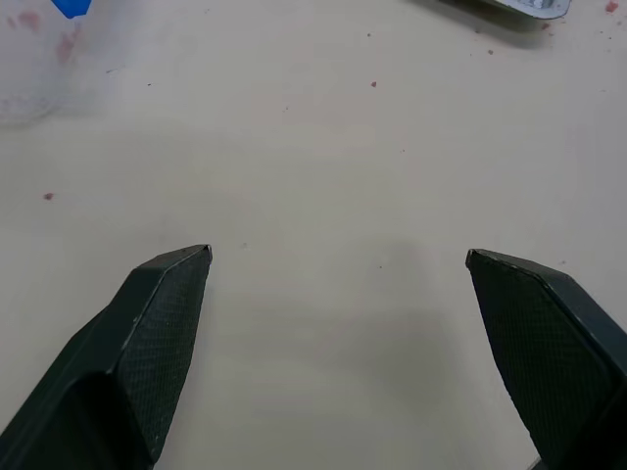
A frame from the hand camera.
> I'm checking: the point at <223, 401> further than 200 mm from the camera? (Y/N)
N.
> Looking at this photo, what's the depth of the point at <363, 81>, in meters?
0.147 m.
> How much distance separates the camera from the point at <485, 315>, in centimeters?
9.4 cm.
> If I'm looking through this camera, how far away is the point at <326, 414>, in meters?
0.091 m.
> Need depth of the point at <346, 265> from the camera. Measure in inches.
4.3 in.
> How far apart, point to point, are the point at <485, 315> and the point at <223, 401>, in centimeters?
6.6 cm.
